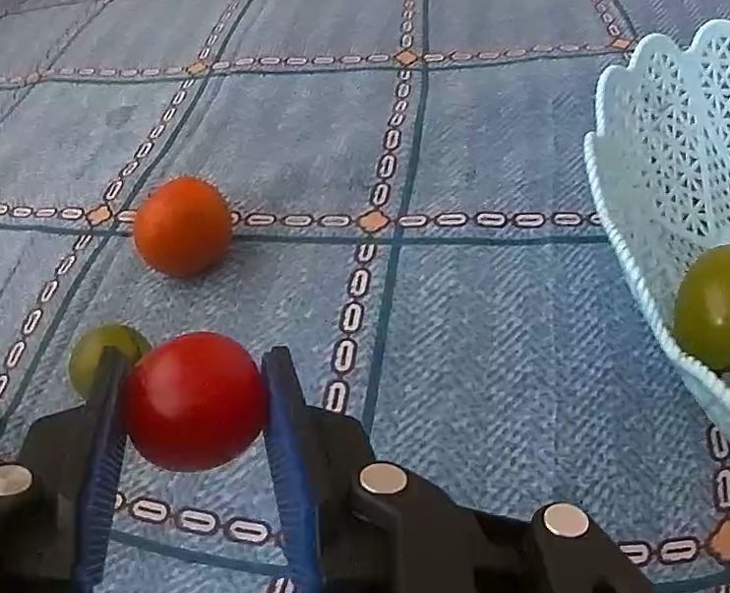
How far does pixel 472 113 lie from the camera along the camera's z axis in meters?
0.281

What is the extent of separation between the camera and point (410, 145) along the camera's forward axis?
270mm

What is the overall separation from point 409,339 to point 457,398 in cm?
2.8

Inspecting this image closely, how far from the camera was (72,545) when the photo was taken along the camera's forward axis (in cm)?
6.6

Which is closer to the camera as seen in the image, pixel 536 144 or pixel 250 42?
pixel 536 144

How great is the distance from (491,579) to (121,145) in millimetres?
289

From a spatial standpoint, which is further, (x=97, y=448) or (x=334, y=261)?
(x=334, y=261)

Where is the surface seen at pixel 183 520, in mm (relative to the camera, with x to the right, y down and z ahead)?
(-50, 69, 168)

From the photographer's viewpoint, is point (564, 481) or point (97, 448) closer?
point (97, 448)

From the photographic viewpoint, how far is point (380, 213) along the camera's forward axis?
0.247 metres

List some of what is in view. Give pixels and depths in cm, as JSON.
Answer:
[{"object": "basket", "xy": [680, 159], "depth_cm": 21.1}, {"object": "red fruit", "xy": [193, 400], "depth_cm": 10.5}]

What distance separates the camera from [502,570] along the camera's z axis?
74 mm

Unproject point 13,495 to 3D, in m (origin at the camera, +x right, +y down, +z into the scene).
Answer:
(-0.044, 0.028, 0.067)

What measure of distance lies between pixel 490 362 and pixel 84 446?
142mm

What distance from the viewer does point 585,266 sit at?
216mm

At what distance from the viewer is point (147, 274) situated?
9.23 inches

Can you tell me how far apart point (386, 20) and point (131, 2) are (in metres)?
0.213

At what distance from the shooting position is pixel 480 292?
0.215m
